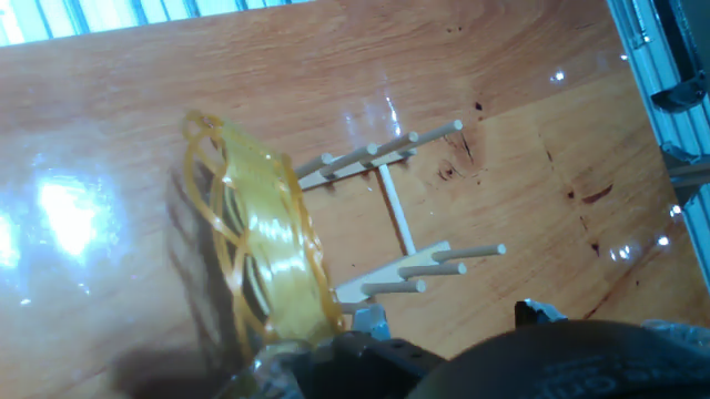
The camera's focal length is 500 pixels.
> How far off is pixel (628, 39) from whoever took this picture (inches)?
roughly 23.6 inches
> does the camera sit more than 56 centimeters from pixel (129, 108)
nope
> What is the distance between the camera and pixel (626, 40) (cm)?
roughly 59.7 centimeters
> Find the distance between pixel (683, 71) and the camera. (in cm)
roughly 62.2 centimeters
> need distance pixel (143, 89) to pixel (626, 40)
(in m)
roughly 0.542 meters
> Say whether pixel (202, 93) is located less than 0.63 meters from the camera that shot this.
yep
